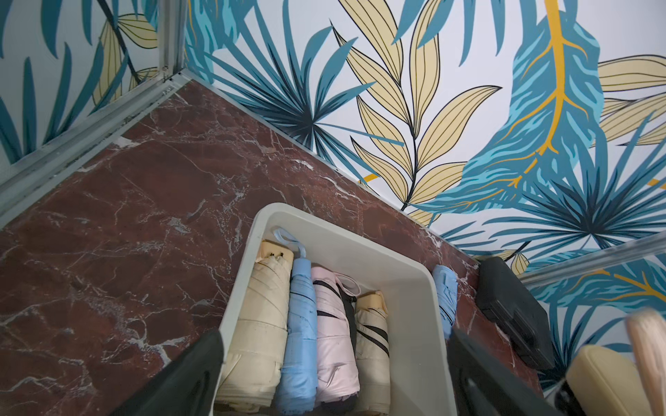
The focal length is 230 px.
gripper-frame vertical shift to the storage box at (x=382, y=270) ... down by 17 centimeters
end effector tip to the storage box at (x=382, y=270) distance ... 30 centimeters
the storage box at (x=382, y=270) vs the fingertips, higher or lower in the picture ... higher
